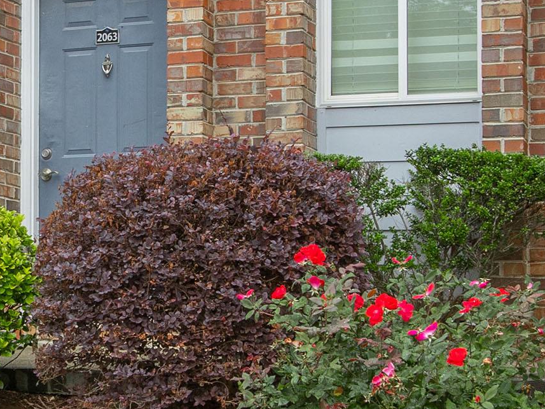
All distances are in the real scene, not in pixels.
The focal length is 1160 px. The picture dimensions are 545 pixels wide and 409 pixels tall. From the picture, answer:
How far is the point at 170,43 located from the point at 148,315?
9.89 feet

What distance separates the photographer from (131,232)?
15.6 ft

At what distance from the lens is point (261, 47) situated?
24.1 feet

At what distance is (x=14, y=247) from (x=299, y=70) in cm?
225

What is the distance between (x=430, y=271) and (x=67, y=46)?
125 inches

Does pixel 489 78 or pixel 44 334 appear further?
pixel 489 78

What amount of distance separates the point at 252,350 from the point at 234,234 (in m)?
0.48

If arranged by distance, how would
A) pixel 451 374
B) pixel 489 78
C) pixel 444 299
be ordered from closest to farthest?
1. pixel 451 374
2. pixel 444 299
3. pixel 489 78

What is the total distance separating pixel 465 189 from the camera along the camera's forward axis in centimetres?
635

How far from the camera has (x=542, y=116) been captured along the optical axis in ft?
22.6

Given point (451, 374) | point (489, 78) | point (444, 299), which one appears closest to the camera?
point (451, 374)

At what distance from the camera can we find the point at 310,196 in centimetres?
505

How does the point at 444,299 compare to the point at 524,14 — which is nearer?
the point at 444,299

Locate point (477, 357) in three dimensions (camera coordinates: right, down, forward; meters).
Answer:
(0.65, 0.48, 3.70)

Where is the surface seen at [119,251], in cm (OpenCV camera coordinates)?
(-63, 19, 476)

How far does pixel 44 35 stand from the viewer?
26.1 ft

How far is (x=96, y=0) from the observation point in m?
7.84

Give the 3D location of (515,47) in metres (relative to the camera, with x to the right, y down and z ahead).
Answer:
(1.39, -0.90, 6.72)

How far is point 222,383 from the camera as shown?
4.69m

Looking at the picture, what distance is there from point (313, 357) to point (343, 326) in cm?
13

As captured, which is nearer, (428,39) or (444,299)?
(444,299)

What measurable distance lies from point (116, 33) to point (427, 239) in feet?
8.79

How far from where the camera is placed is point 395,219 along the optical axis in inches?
271
